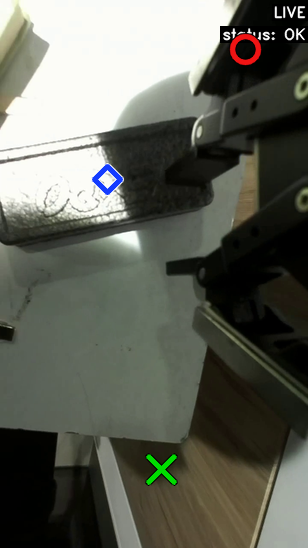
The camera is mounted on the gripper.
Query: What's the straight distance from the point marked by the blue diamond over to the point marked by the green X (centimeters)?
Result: About 61.8 centimetres
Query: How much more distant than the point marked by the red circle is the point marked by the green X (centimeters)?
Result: About 51.6 centimetres
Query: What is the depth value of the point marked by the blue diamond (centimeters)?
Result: About 19.2 centimetres
